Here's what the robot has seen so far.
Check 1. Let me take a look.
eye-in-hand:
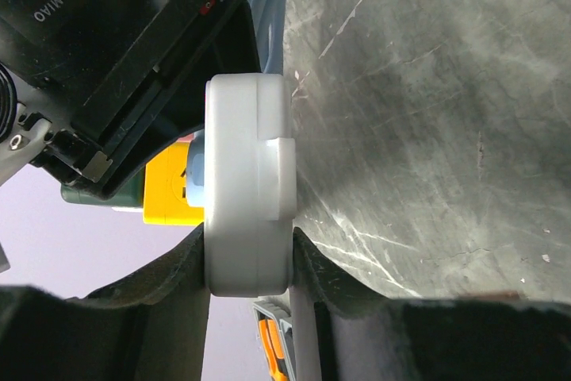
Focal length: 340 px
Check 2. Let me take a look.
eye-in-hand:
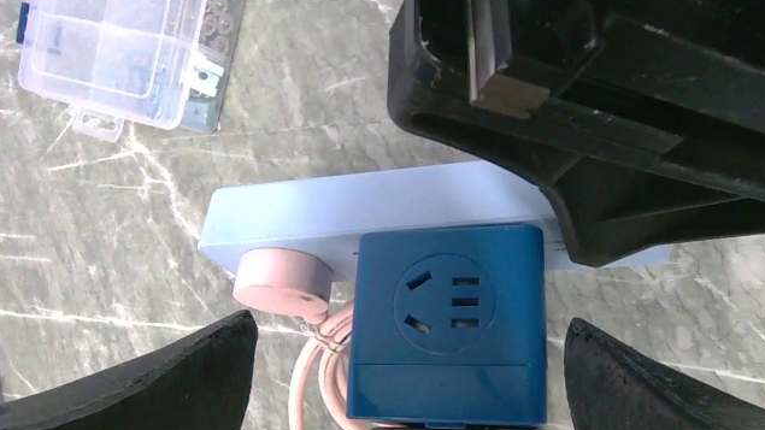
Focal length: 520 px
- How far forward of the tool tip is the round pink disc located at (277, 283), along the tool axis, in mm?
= 31
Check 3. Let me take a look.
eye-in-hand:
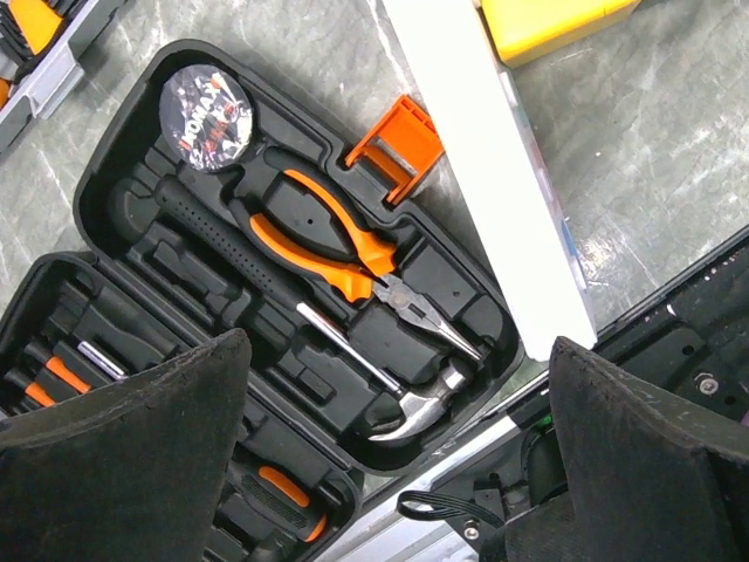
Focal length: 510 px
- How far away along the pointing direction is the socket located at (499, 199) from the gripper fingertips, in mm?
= 75
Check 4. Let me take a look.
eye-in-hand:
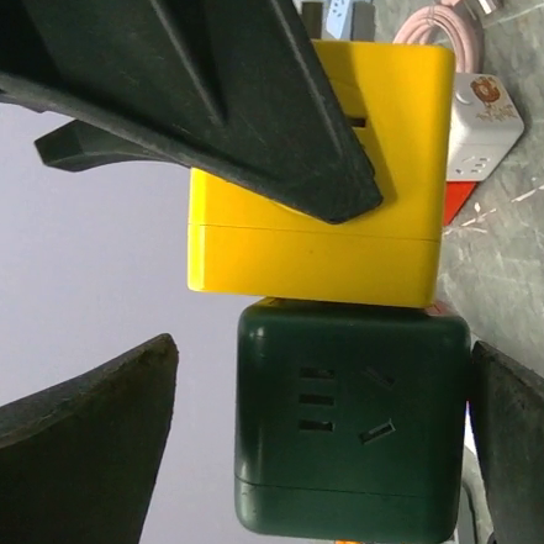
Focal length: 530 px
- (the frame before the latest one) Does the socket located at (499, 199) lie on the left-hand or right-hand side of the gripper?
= right
